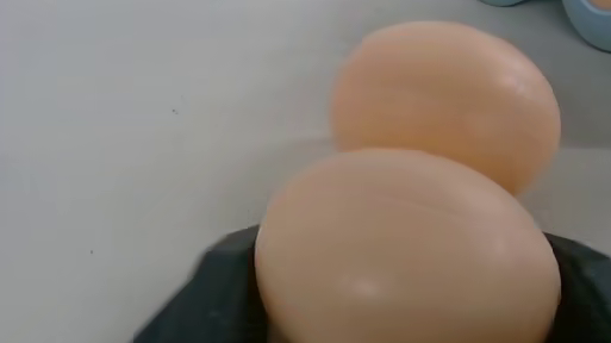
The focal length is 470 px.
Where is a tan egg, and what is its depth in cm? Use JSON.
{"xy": [405, 272], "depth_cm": 6.8}
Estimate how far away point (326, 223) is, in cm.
7.3
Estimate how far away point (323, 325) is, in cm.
7.0
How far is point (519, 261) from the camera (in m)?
0.071
